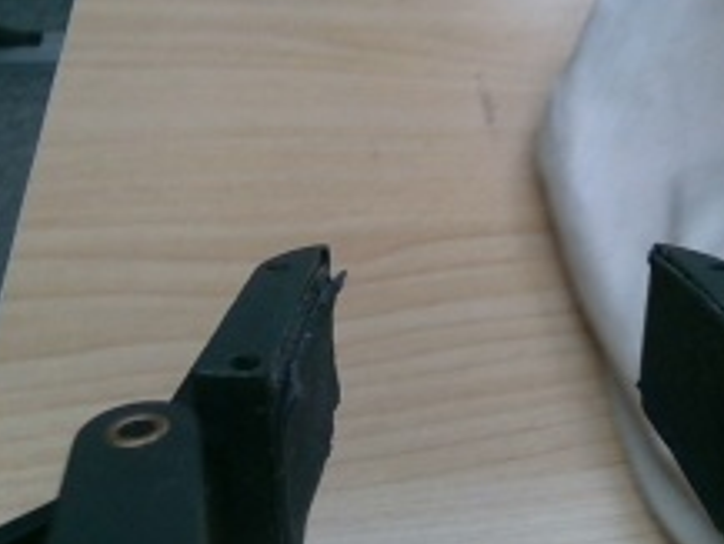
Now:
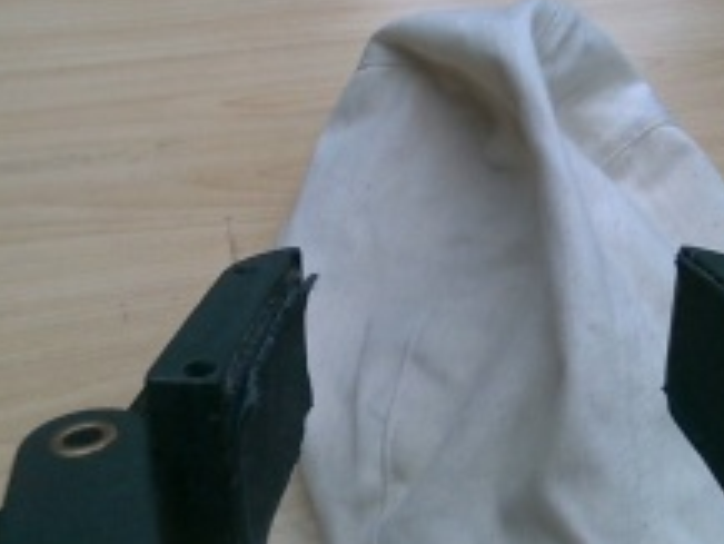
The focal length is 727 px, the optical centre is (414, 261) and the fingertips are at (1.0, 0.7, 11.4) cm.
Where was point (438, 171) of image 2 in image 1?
out of view
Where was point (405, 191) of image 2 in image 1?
[716, 50]
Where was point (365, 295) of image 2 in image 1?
[665, 156]
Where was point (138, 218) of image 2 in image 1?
[382, 62]
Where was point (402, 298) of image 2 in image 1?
[716, 162]
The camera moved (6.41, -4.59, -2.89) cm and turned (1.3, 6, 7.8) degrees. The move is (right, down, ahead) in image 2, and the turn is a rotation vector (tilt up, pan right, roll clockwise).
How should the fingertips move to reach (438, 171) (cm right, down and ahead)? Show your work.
Match in image 1: out of view, so can't triangulate
Depth by eye: about 26.4 cm
Right of the camera = (x - centre x) * depth / focal length = (438 - 414) * 26.4 / 727 = 0.9 cm
Down from the camera = (y - centre y) * depth / focal length = (171 - 261) * 26.4 / 727 = -3.3 cm
Offset = (right, down, depth) - fingertips = (0.9, -3.3, 26.4) - (1.0, 0.7, 11.4) = (-0.1, -4.0, 15.0) cm
Between the fingers? no
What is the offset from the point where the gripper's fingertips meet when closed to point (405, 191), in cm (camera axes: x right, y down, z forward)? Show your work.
Match in image 1: (716, 50)
Lens distortion: small
With the camera's turn undone = (716, 50) rotated by (-1.3, -6, -7.8) degrees = (600, 42)
Disparity in x = 600 - 405 = 195 px
Pixels from centre = 600 - 414 = 186 px
Depth = (focal length * move right - pixels from centre * move ahead) / disparity = (727 * 6.41 - 186 * (-2.89)) / 195 = (4660.07 - (-537.54)) / 195 = 5197.61 / 195 = 26.7 cm
Right of the camera = (x - centre x) * depth / focal length = (405 - 414) * 26.7 / 727 = -0.3 cm
Down from the camera = (y - centre y) * depth / focal length = (191 - 261) * 26.7 / 727 = -2.6 cm
Offset = (right, down, depth) - fingertips = (-0.3, -2.6, 26.7) - (1.0, 0.7, 11.4) = (-1.3, -3.3, 15.3) cm
Between the fingers? no
